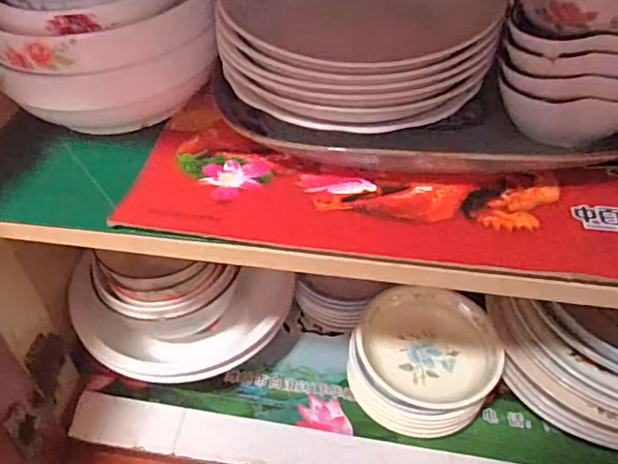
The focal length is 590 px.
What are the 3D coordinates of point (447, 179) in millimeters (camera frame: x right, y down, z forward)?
(86, -33, 377)

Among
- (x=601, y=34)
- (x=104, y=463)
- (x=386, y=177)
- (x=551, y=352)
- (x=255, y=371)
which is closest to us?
(x=601, y=34)

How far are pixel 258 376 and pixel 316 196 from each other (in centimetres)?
28.5

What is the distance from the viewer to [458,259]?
33.5cm

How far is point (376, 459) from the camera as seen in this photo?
0.523 m

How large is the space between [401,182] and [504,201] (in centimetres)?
6.2

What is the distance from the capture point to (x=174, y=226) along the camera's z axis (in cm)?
34.6

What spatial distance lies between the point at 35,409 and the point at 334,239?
0.312m

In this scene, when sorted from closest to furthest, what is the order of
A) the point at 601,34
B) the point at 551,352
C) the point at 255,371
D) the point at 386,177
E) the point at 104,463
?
the point at 601,34 → the point at 386,177 → the point at 551,352 → the point at 104,463 → the point at 255,371

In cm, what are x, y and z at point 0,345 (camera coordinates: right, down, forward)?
(-23.0, 8.5, 42.2)

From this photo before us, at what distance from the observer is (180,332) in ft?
1.803

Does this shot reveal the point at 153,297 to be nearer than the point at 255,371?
Yes

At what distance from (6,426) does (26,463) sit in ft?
0.184

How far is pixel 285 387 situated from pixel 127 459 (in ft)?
0.540

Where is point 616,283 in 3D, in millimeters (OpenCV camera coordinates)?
(157, 26, 315)

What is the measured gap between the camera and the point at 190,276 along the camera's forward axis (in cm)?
50.0

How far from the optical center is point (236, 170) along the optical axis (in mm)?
388

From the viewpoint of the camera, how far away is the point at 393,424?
0.527m

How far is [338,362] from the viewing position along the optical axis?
0.601 metres

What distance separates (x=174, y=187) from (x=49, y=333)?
0.241 metres

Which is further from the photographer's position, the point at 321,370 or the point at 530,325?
the point at 321,370

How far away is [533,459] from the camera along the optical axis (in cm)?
55.5

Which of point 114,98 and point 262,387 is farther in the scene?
point 262,387
